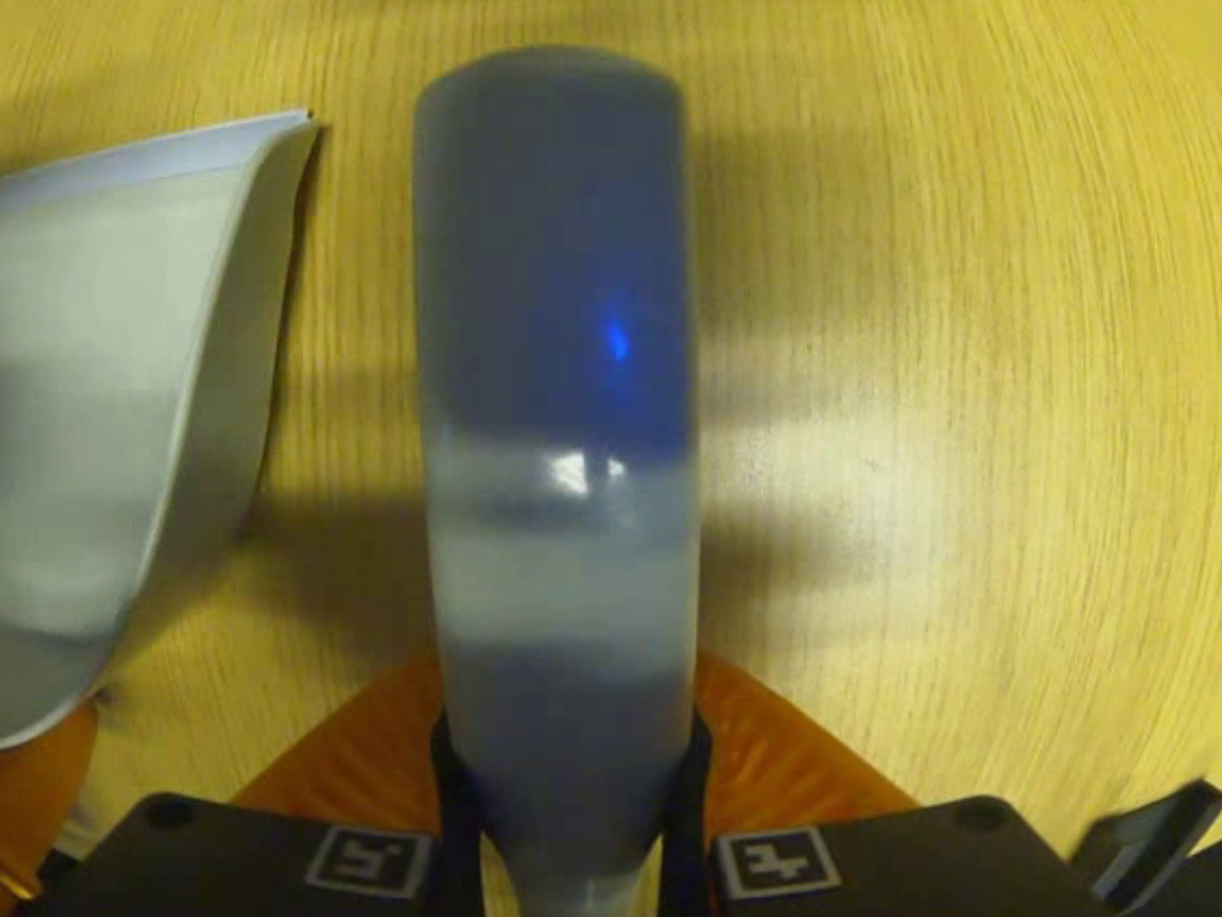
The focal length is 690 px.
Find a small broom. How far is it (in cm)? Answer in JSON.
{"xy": [559, 416], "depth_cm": 7.9}
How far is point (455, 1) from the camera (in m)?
0.140
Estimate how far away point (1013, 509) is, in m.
0.129
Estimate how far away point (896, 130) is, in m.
0.130
